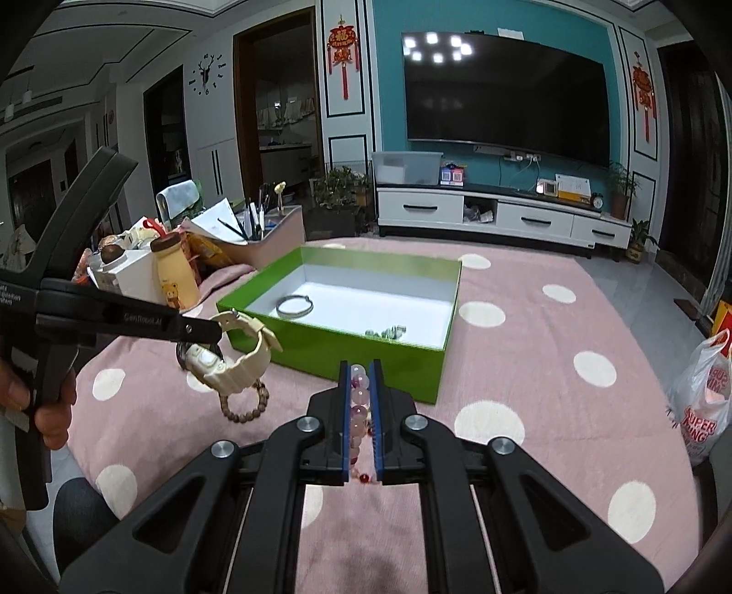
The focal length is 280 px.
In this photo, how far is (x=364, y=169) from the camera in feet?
6.902

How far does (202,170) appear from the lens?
8.292 ft

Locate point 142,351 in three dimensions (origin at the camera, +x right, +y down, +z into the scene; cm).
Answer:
(-35.5, 8.8, 34.7)

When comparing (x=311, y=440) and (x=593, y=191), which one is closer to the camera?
(x=311, y=440)

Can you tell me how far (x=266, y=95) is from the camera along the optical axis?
3.251 m

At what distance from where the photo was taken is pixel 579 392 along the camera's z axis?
0.240 meters

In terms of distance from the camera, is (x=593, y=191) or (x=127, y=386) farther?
(x=593, y=191)

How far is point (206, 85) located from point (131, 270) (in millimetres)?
2954

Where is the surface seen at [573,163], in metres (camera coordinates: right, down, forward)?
(1.649, -1.038, 1.552)

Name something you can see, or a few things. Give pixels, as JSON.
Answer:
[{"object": "plastic bag", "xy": [702, 402]}, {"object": "pink bead bracelet", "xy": [359, 389]}]

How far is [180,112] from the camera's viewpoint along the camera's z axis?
261.5 cm

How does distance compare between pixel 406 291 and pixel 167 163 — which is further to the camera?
pixel 167 163

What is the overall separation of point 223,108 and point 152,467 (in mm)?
3047

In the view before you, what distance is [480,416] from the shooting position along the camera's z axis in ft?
0.797

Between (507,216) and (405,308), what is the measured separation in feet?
5.502

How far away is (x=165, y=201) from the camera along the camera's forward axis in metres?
0.544

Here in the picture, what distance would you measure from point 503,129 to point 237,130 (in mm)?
2358

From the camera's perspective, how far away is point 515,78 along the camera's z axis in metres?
1.361
